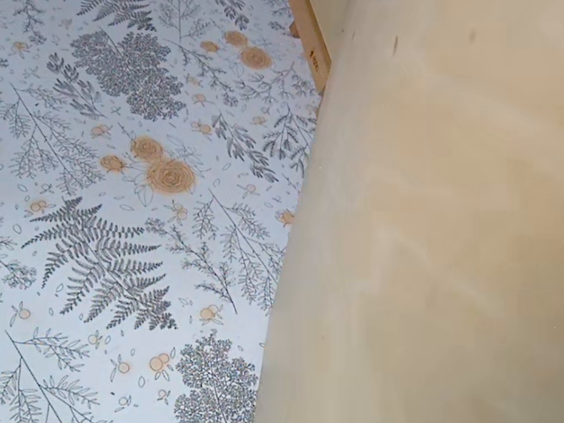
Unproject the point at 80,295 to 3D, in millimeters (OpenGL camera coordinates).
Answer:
(-164, -67, -464)

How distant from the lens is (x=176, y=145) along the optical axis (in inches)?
23.61

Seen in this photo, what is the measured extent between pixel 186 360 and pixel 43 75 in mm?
353

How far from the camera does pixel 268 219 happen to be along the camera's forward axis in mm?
554

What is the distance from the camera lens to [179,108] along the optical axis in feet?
2.089

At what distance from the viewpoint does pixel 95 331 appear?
445 mm

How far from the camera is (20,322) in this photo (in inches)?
17.29

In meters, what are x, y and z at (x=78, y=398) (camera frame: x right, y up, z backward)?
(-0.149, -0.129, -0.405)

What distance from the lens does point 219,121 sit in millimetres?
635

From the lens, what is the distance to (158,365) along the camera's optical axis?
433 millimetres

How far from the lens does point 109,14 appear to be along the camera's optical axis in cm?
72.2

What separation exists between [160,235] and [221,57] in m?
0.268

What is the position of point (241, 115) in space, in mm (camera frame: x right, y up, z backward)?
(-43, 92, -647)

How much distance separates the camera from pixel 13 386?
405mm
